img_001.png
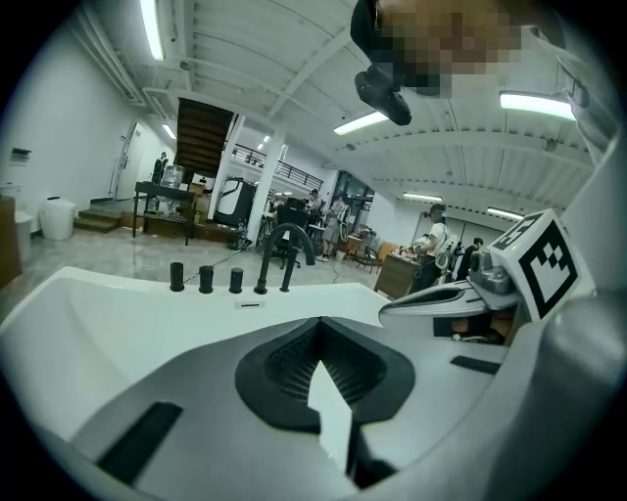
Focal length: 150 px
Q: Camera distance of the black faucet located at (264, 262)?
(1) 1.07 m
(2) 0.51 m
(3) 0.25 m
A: (2) 0.51 m
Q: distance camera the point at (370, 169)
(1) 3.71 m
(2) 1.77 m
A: (1) 3.71 m
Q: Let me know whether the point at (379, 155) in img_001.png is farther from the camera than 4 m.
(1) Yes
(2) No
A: (2) No
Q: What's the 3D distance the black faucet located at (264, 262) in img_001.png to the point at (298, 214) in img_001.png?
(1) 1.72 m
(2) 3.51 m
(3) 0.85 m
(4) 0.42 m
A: (1) 1.72 m
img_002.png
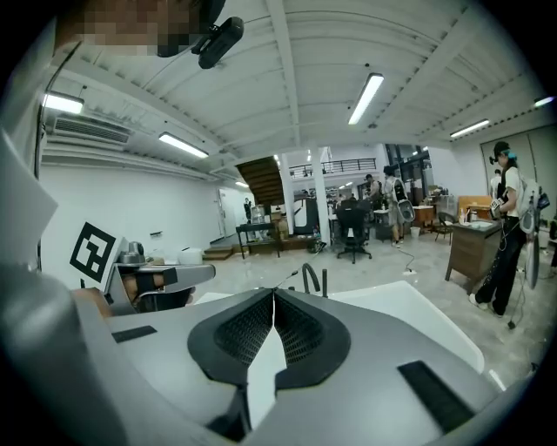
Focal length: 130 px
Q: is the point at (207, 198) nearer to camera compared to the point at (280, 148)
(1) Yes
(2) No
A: (2) No
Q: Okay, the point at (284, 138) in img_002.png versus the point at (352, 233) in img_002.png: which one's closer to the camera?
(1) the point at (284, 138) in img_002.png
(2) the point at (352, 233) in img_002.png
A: (2) the point at (352, 233) in img_002.png
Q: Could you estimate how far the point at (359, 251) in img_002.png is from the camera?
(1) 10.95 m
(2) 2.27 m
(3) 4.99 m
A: (2) 2.27 m
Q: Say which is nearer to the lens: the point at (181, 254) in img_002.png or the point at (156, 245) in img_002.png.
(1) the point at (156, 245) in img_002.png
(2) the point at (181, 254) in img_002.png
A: (1) the point at (156, 245) in img_002.png
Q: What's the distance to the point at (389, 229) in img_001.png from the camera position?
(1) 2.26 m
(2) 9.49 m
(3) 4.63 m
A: (3) 4.63 m
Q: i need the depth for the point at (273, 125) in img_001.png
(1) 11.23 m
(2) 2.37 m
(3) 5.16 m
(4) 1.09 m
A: (2) 2.37 m
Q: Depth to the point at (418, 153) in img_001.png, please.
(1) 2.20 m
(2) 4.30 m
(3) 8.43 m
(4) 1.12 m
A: (1) 2.20 m
